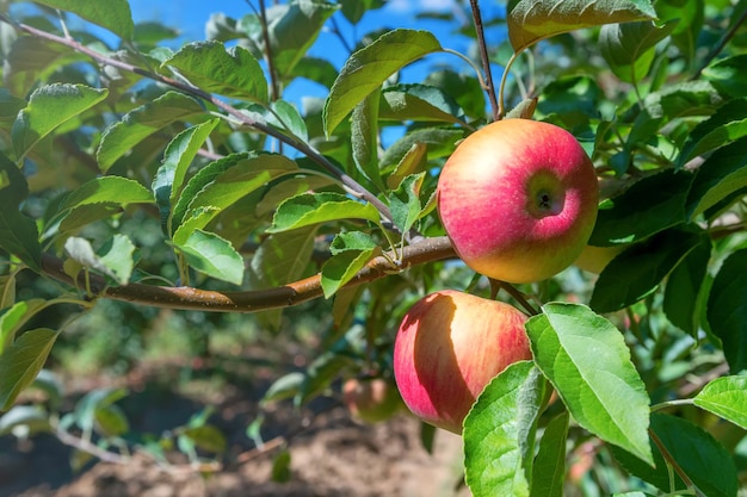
the green leaf located at column 593, row 374 further than 30 cm from cam
Answer yes or no.
yes
What distance separates the green leaf located at column 593, row 374 from the spot at pixel column 553, row 169? (Unit: centimeters)
roughly 11.1 cm
What distance is there between the spot at pixel column 647, row 188 and the spot at pixel column 501, row 136? (Unit: centimeters)
roughly 11.6 cm
Can you tell if the spot at pixel column 501, row 136 is more than 80 cm away from the camera? Answer yes or no.
no
In this photo, does the spot at pixel column 647, row 188 lie less than 98 cm from the point the shot was taken from? Answer yes or no.
yes
what depth is the spot at pixel column 153, row 296 at
(Unit: centimeters)
roughly 52.5 cm
